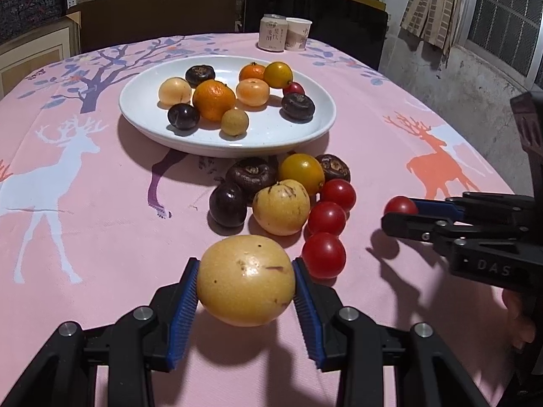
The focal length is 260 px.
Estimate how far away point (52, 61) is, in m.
0.891
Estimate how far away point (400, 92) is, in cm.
44.2
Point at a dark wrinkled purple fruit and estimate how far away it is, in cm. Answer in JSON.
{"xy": [182, 115], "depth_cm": 24.1}
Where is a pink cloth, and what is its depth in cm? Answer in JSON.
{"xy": [117, 223], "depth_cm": 18.4}
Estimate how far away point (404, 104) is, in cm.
40.3
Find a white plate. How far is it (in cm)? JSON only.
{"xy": [270, 134], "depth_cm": 26.8}
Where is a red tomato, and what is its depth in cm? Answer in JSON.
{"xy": [324, 255], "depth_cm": 15.5}
